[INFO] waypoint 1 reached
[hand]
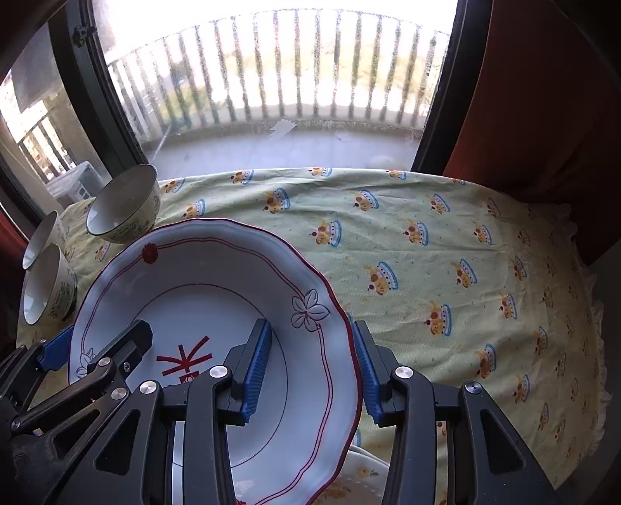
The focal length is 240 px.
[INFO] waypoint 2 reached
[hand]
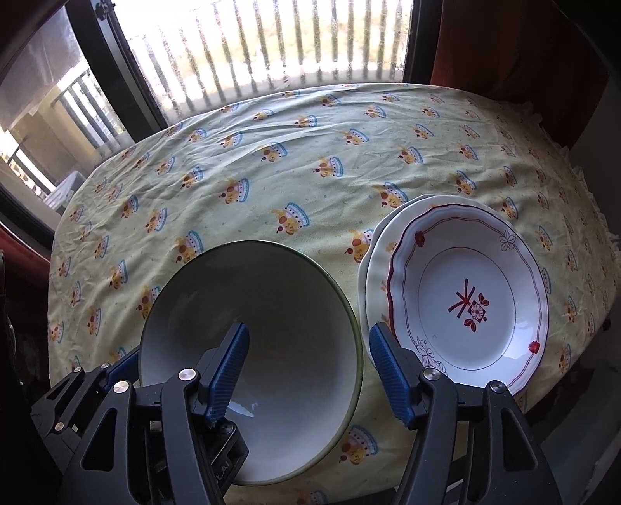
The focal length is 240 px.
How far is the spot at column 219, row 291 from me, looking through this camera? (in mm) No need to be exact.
142 millimetres from the camera.

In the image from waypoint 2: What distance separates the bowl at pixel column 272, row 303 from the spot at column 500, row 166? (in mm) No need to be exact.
I get 403 millimetres.

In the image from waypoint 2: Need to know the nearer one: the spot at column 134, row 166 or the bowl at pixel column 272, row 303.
the bowl at pixel column 272, row 303

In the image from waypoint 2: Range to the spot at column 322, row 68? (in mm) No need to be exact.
Maybe 1506 millimetres.

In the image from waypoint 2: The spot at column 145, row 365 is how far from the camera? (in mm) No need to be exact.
114 millimetres.

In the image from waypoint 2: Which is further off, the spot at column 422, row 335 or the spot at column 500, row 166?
The spot at column 500, row 166 sits farther back.

